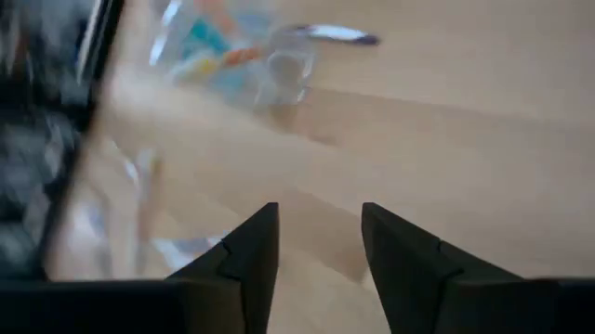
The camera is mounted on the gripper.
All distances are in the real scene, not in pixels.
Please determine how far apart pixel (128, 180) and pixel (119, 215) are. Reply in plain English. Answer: Approximately 5.7cm.
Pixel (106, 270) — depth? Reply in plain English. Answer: Depth: 46.7cm.
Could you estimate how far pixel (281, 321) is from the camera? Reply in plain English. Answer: I'd estimate 25.7cm.
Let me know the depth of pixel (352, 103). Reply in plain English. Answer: Approximately 25.0cm.
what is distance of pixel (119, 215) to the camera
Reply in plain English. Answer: Estimated at 47.1cm.
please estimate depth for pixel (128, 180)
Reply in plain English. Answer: It's roughly 47.1cm from the lens.
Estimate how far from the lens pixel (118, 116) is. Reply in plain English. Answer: I'd say 53.6cm.
